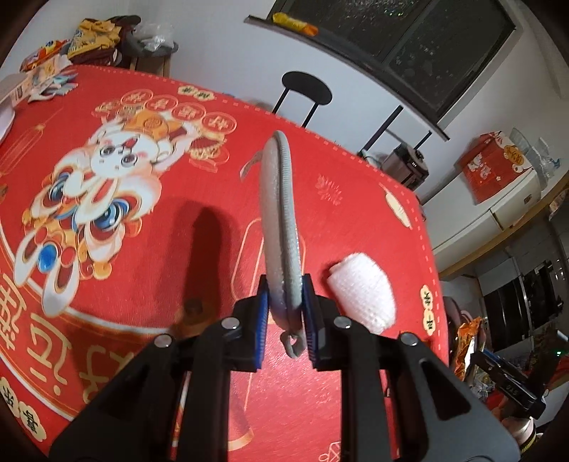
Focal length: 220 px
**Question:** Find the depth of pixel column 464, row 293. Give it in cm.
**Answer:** 196.1 cm

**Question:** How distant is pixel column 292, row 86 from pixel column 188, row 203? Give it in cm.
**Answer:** 86.2 cm

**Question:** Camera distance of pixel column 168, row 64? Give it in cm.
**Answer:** 83.2 cm

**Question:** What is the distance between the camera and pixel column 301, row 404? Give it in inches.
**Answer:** 7.5 in

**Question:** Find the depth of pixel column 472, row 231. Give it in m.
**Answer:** 1.177 m

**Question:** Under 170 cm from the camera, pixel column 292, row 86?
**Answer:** yep

